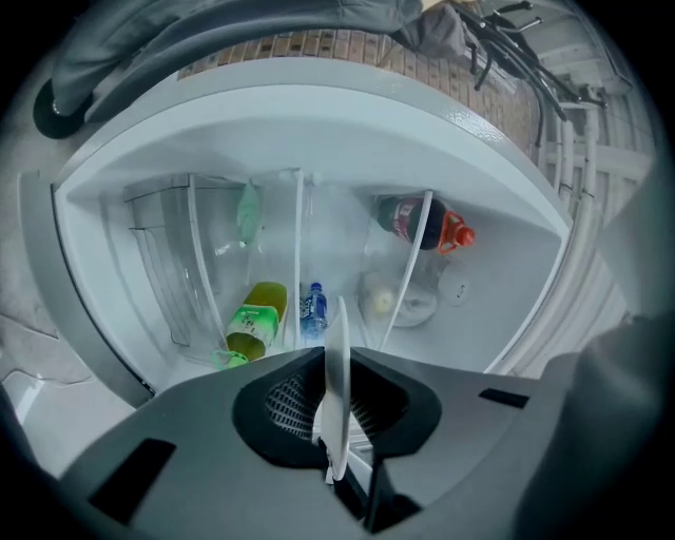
### How distant is the point at 461,309 from the red cap near 464,236? Measure in cm. No need to be exact.
Around 26 centimeters.

### How distant is the point at 407,195 from the point at 377,133? Measure in cm. No need to be exact.
Around 26 centimeters.

### How distant is the point at 371,188 from the point at 404,325? Measure in cm. No need to be exact.
Around 41 centimeters.

### How distant is the point at 442,188 from the point at 250,203? Measure in cm. No need to be exact.
Around 40 centimeters.

### How far into the scene is the point at 377,133, counting from the camera? Measure in cm. No need to be exact.
Around 7 centimeters.

### is the camera less than 10 centimeters away from the red cap near 464,236
Write 1 for yes and 0 for no.
0

### Looking at this photo, is the point at 461,309 or the point at 407,195 farther from where the picture was taken?
The point at 461,309.

### Of the point at 442,188 and the point at 404,325, is the latter farther from the camera? Write 1 for yes and 0 for no.
1

